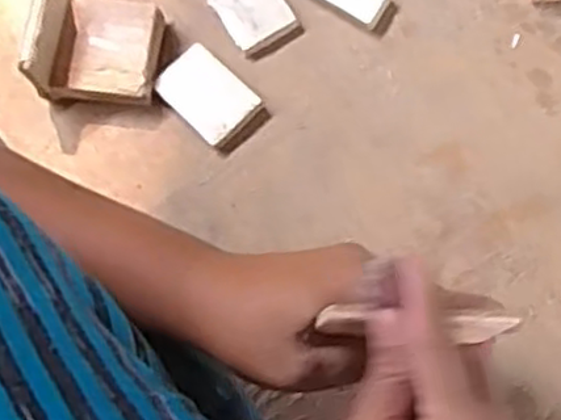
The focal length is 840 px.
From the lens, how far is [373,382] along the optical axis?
1.114 ft

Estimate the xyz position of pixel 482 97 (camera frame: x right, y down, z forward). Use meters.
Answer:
(0.123, -0.068, 0.496)

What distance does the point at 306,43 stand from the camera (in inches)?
20.94

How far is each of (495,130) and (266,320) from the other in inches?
7.86

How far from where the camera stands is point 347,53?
523mm

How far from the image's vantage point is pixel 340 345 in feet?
1.243

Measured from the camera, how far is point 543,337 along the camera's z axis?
1.485ft

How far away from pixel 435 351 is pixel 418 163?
0.186 m

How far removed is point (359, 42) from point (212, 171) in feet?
0.392

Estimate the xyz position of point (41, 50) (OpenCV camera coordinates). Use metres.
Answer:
(-0.136, -0.094, 0.542)

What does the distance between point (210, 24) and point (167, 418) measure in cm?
29.6

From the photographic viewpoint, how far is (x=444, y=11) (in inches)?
20.50

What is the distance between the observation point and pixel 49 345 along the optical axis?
0.303 m

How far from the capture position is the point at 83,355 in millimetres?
314

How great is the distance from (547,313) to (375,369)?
0.161 metres

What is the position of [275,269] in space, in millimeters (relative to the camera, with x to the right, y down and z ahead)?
(0, 28, 403)

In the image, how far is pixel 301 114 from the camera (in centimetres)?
51.9
